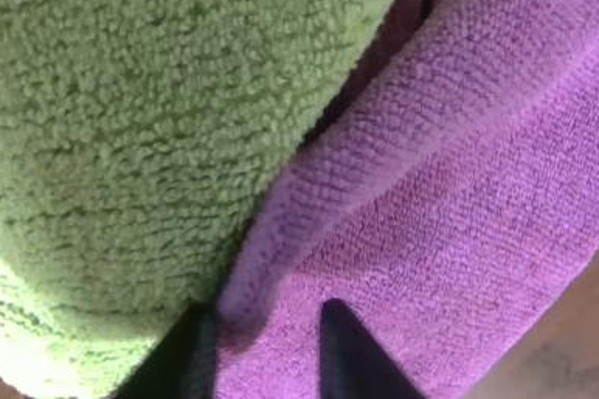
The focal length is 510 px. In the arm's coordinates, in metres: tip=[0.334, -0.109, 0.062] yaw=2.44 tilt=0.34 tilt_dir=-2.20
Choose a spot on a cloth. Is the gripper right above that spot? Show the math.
Cloth: pixel (87, 48)
Going straight down, the gripper lands at: (267, 238)
Error right in the picture: about -0.028 m
Error up in the picture: about 0.053 m
Picture right, in the arm's axes = (cos(yaw), sin(yaw)) = (cos(2.44), sin(2.44)) = (-0.764, 0.645)
Picture up, in the arm's axes = (-sin(yaw), cos(yaw)) = (-0.645, -0.764)
Move = error right * picture right + error up * picture up = -0.028 * (-0.764, 0.645) + 0.053 * (-0.645, -0.764) = (-0.013, -0.059) m
Goal = tip + move = (0.334, -0.109) + (-0.013, -0.059) = (0.321, -0.168) m
Distance to move = sqrt((-0.013)^2 + (-0.059)^2) = 0.060 m
Lined up (within 0.02 m)? 0.060 >= 0.02, so no
